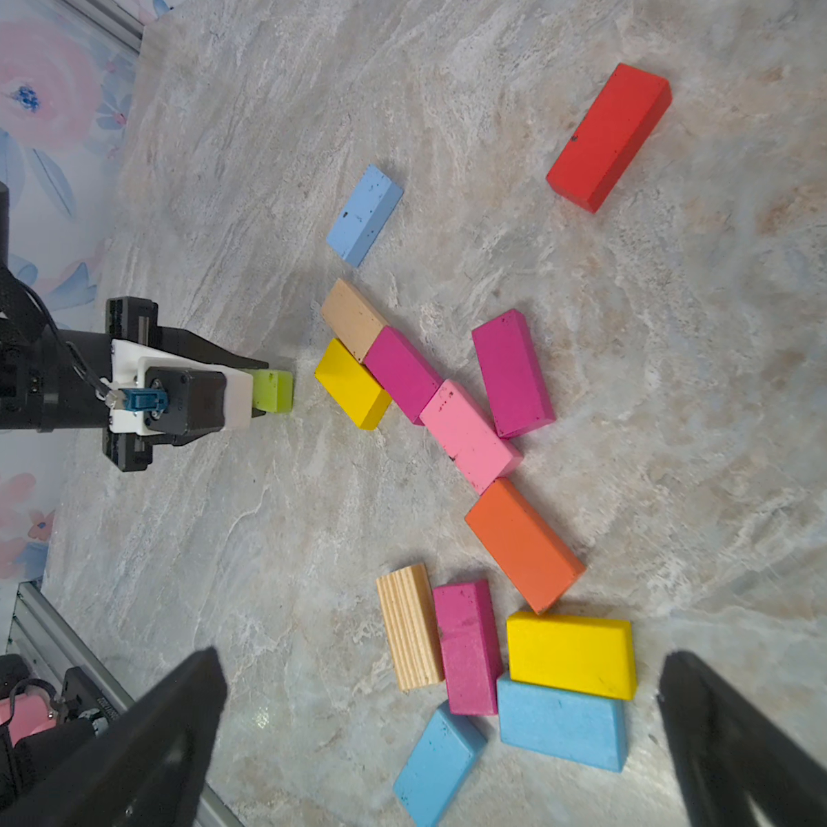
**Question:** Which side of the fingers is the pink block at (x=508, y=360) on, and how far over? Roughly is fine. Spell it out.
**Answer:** right: three centimetres

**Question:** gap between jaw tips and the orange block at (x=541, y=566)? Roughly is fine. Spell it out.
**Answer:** fourteen centimetres

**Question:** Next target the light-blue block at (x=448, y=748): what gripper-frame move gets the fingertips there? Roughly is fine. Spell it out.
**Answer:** left: zero centimetres, down: seventeen centimetres, forward: eight centimetres

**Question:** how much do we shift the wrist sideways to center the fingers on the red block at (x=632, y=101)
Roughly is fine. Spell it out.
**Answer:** right: nine centimetres

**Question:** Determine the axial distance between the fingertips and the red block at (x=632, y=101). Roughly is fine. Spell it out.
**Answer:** twenty-one centimetres

